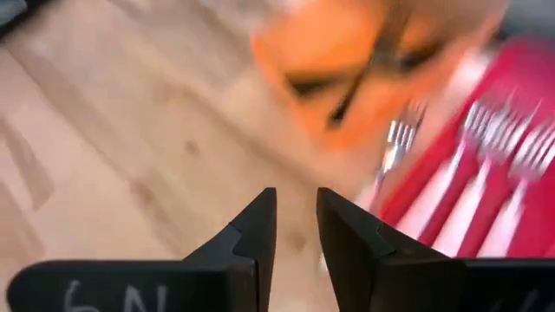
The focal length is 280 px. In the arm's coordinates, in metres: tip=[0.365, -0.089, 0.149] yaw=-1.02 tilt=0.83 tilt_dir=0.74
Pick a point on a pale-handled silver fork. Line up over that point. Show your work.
Pale-handled silver fork: at (395, 139)
Where the gripper would land: (324, 247)
Error right in the image ≈ 0.074 m
Error up in the image ≈ 0.097 m
Image right, in the arm's axes = (cos(yaw), sin(yaw)) = (cos(-1.02), sin(-1.02)) = (0.523, -0.852)
Image up, in the arm's axes = (-sin(yaw), cos(yaw)) = (0.852, 0.523)
Move = error right × image right + error up × image up = 0.074 × (0.523, -0.852) + 0.097 × (0.852, 0.523) = (0.121, -0.012) m
New position = tip + move = (0.365, -0.089) + (0.121, -0.012) = (0.486, -0.101) m
Length of the move = √(0.121² + (-0.012)²) = 0.122 m
Already lined up (within 0.02 m)? 0.122 ≥ 0.02, so no
